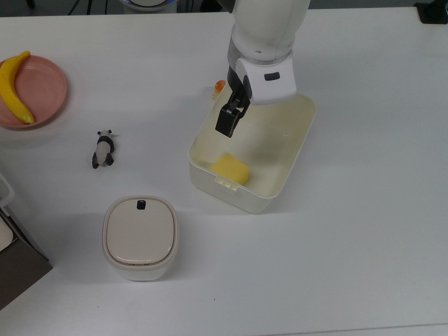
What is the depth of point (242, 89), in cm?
64.4
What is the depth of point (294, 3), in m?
0.475
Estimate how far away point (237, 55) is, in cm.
57.9
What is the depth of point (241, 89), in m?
0.645
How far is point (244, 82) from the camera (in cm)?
59.1
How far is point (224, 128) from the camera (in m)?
0.705
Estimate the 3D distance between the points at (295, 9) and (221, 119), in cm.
23.5
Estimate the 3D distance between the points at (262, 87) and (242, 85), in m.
0.069
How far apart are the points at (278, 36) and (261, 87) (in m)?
0.074
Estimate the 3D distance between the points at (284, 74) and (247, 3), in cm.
12.1
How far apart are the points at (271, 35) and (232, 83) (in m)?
0.143
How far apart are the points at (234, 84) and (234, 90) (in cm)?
1.5
